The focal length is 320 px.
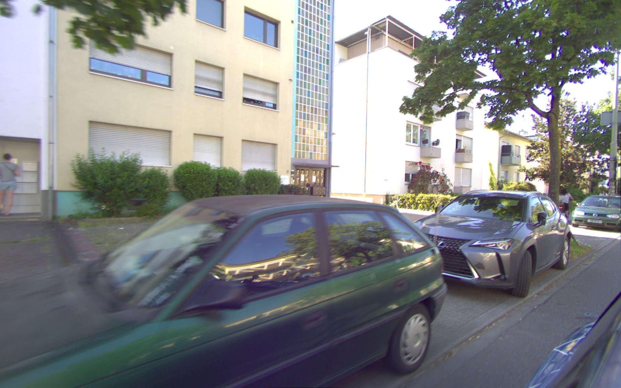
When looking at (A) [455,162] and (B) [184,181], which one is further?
(A) [455,162]

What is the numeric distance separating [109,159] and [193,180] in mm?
2617

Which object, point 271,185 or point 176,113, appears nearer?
point 176,113

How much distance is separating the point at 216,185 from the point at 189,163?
4.70 ft

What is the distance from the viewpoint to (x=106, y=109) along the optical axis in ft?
34.4

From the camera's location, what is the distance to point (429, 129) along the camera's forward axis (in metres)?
25.5

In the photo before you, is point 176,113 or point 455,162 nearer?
point 176,113

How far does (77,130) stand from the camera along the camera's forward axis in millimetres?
10030

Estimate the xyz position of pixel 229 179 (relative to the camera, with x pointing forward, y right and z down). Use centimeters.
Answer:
(1238, -297, -39)

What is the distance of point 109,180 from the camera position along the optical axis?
9572 millimetres

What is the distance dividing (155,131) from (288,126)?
593cm

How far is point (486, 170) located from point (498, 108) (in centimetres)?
2786

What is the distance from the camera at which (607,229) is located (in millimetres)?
13346

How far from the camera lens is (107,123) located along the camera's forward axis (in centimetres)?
1074

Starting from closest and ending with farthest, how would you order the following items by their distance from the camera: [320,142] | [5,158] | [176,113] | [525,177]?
[5,158] → [176,113] → [320,142] → [525,177]

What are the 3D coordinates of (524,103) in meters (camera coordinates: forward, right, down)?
(9.30, 6.31, -2.42)

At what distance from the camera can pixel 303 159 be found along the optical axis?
16060 millimetres

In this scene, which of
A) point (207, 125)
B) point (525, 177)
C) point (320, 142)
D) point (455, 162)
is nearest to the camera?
point (207, 125)

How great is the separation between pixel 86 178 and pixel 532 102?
42.9ft

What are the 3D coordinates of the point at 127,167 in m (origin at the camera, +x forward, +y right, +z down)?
(10.00, -5.57, -0.69)

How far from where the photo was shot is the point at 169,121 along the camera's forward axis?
1181cm

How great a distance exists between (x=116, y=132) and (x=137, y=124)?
27.4 inches

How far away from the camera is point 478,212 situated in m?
5.62
